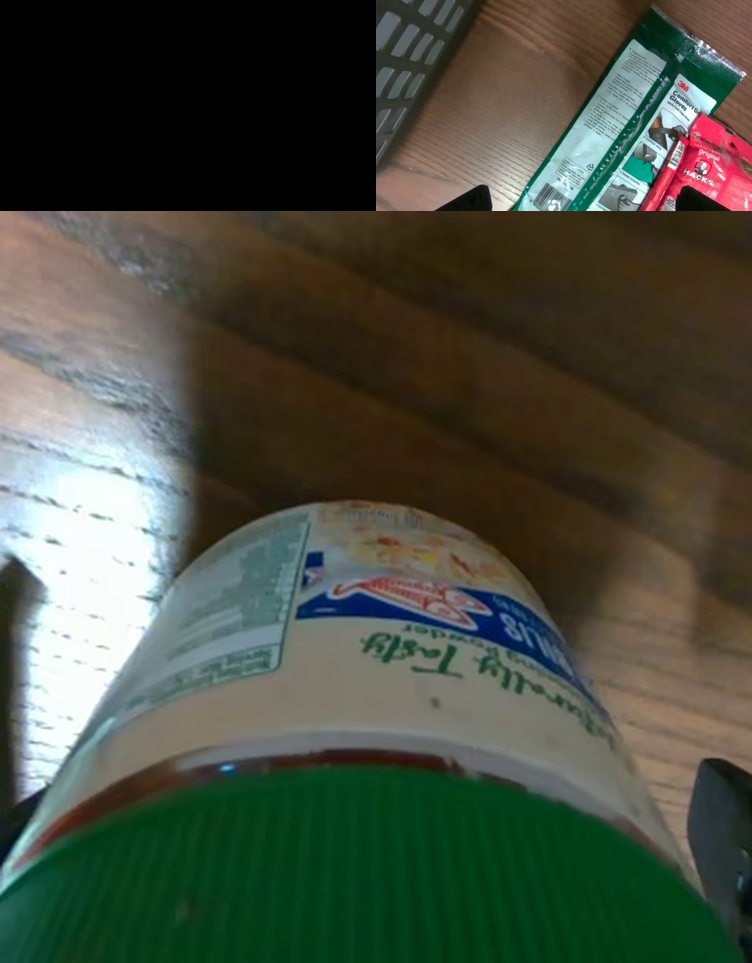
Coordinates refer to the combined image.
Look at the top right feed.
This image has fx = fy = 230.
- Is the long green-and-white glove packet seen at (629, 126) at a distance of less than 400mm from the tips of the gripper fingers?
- Yes.
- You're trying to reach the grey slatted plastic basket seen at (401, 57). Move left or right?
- Left.
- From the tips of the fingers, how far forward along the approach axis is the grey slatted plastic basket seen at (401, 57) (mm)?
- 99mm.
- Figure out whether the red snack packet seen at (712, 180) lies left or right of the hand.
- Right.
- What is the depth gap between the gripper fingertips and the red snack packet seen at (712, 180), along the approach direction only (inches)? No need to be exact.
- 5in.
